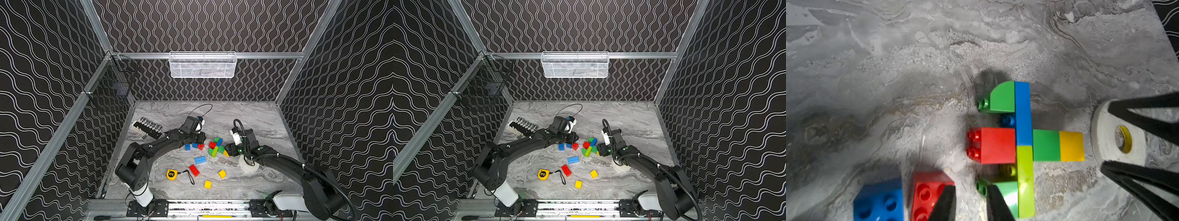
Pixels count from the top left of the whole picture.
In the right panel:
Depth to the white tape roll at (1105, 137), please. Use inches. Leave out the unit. 10.5
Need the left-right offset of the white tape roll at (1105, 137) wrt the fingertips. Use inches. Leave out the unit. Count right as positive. 7.9
